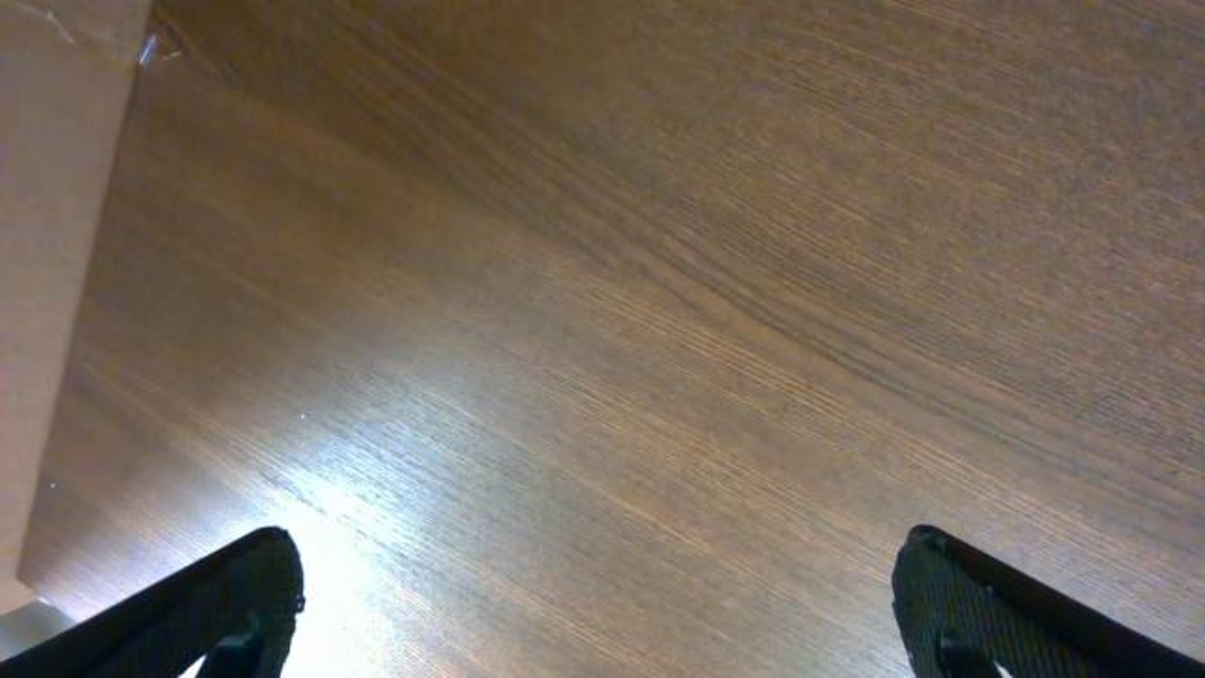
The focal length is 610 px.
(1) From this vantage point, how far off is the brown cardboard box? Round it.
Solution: 13 in
